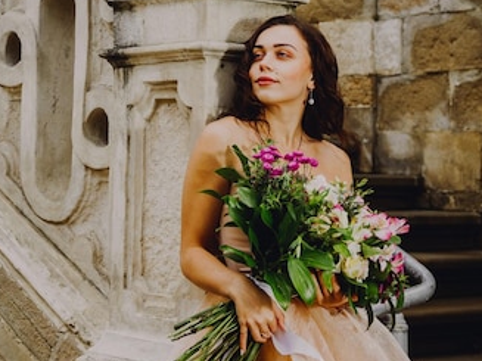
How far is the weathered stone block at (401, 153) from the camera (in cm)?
614.5
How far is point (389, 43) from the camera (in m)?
6.22
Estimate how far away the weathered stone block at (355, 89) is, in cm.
631.2
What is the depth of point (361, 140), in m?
6.27
